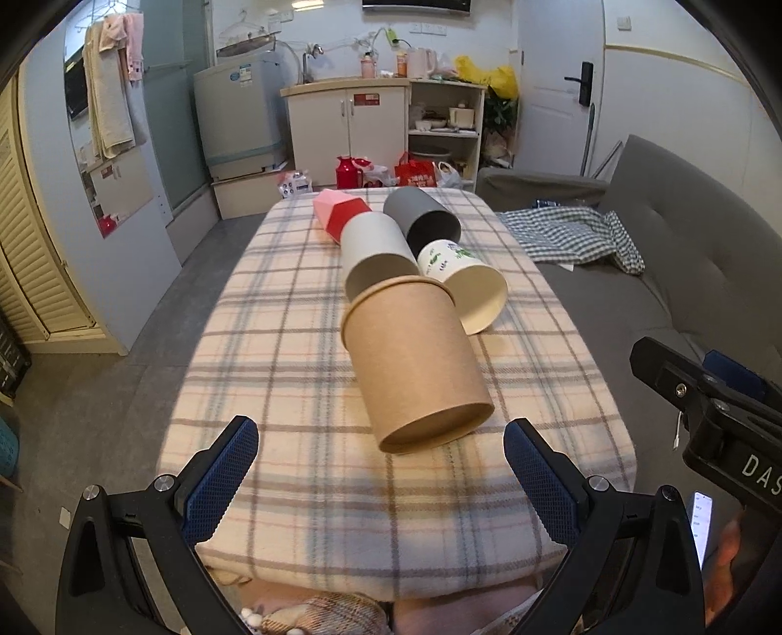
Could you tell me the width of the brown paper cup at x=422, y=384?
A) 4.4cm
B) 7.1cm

B

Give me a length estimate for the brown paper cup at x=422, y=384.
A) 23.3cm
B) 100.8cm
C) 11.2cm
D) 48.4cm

C

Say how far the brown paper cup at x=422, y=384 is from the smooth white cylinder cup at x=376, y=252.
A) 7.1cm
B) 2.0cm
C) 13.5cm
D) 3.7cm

C

